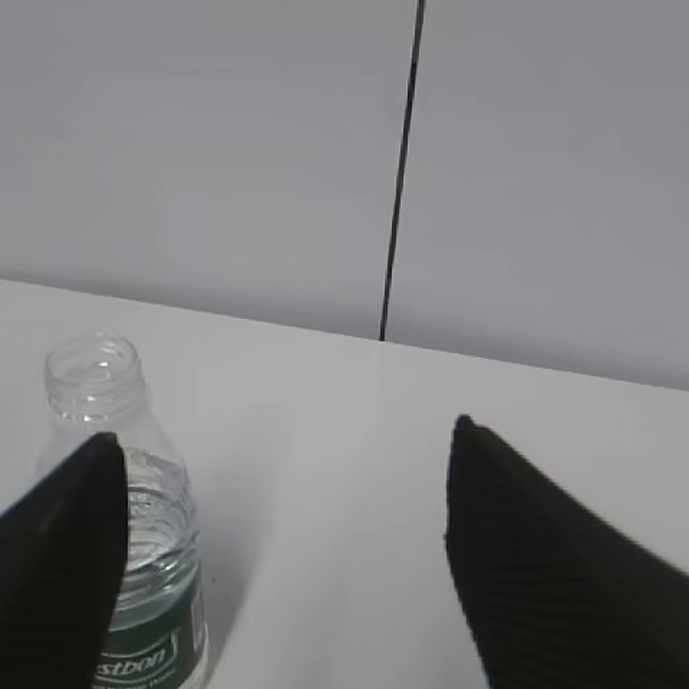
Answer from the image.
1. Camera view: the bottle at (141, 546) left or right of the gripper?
left
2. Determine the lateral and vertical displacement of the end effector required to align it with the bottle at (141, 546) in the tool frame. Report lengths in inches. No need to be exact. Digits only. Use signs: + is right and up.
[-2, -4]
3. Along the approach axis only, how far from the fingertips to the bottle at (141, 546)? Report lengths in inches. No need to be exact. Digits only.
4
